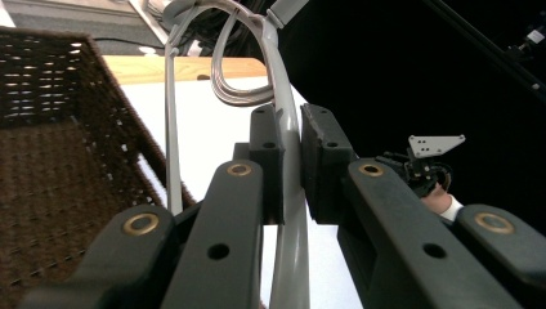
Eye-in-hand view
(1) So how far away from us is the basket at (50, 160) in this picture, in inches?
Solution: Approx. 12.2 inches.
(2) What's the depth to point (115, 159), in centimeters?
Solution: Approx. 31.2 centimeters.
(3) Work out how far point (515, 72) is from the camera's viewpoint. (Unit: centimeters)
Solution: Approx. 103.1 centimeters.
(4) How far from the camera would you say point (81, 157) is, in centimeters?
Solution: Approx. 33.2 centimeters.
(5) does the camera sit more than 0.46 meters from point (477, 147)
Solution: Yes.
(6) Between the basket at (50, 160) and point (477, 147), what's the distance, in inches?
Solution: Approx. 54.0 inches.
